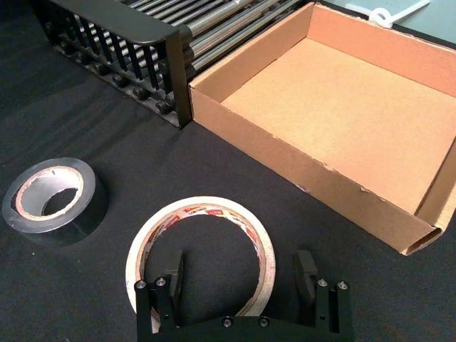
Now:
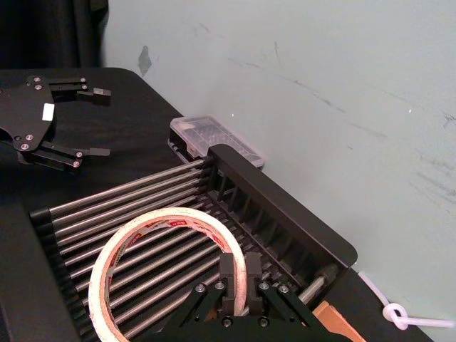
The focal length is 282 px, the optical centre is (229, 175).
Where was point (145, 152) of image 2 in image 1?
out of view
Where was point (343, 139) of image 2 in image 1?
out of view
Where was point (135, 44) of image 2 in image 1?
out of view
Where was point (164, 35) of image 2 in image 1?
out of view
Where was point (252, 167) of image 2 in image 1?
out of view
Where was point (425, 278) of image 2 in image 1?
out of view
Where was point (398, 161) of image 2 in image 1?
out of view
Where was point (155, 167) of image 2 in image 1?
out of view
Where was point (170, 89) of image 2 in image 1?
out of view
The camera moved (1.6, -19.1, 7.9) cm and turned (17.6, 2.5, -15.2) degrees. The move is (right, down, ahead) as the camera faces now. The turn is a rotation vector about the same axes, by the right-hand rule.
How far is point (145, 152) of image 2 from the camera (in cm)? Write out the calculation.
Same point in image 1: out of view, so can't triangulate
Depth by eye ~ 48.1 cm
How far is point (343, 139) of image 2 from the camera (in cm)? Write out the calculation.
Same point in image 1: out of view, so can't triangulate
Depth by eye ~ 34.2 cm
